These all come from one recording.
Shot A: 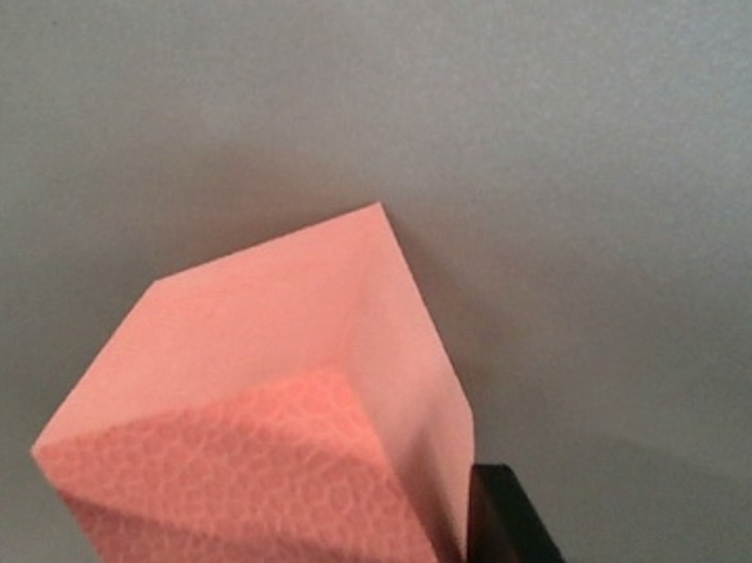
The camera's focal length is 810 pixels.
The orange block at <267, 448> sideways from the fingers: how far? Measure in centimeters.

0.8 to the right

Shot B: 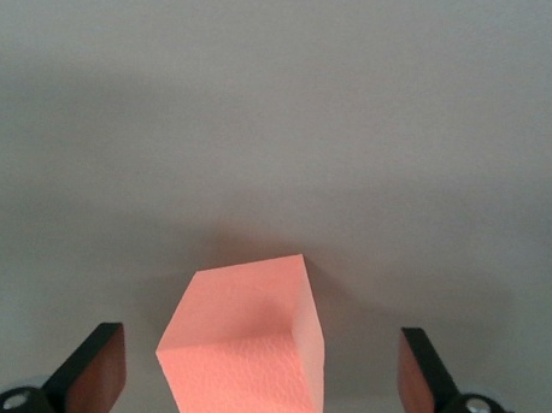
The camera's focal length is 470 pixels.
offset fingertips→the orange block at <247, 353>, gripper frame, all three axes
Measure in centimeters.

0.6 to the left, 0.5 down, 0.7 forward

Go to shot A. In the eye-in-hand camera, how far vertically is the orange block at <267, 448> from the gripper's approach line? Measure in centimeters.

2.6 up

